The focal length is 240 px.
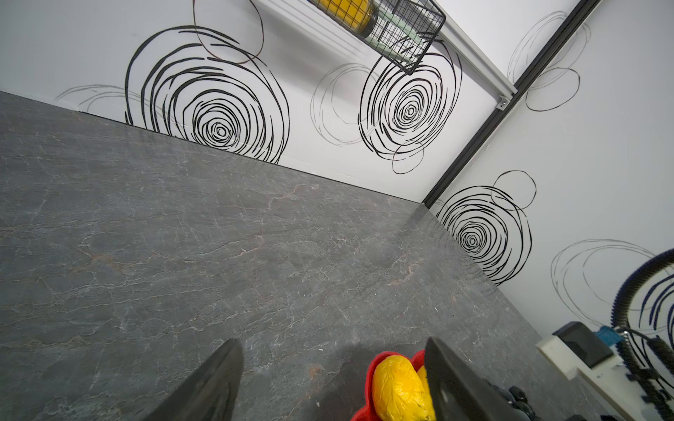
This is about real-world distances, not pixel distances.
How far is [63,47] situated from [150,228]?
13.47 inches

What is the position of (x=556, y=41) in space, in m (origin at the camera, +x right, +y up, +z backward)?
(0.633, 0.462, -0.671)

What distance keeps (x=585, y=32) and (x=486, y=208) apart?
500mm

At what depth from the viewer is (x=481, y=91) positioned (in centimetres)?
71.6

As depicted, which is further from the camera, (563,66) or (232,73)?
(563,66)

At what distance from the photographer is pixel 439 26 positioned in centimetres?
36.9

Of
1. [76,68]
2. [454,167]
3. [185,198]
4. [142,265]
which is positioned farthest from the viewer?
[454,167]

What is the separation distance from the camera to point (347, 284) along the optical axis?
0.394 m

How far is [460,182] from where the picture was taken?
86.8 cm

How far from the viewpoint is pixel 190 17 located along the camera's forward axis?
412 millimetres

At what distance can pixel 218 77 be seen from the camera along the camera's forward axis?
0.476 meters

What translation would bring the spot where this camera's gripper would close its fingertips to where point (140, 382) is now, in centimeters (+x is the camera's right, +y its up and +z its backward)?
(-16.1, -8.0, -10.2)

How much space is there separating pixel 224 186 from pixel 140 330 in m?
0.255

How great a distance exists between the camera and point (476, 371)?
1.284 feet

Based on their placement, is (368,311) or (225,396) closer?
(225,396)

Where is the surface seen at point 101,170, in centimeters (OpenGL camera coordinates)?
(-32.5, 5.7, -32.8)

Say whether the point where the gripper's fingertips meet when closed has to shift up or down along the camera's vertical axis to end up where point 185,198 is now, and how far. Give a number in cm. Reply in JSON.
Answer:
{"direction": "up", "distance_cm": 7.3}

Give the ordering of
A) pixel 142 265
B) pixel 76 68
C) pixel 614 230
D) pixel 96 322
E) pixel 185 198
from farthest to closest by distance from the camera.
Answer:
pixel 614 230 → pixel 76 68 → pixel 185 198 → pixel 142 265 → pixel 96 322

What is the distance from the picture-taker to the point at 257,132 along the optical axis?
566mm

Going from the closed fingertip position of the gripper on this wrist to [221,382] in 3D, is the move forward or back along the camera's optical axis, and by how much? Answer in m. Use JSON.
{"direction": "back", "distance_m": 0.018}

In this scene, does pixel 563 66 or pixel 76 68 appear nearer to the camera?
pixel 76 68

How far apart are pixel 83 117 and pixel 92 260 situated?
0.291 metres

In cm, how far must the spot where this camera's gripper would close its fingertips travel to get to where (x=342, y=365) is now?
23.1

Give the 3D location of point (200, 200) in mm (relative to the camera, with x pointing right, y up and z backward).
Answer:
(-214, 21, -375)

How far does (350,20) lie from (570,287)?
0.763 meters

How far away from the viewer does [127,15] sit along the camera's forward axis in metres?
0.384

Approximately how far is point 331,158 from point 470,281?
0.487m
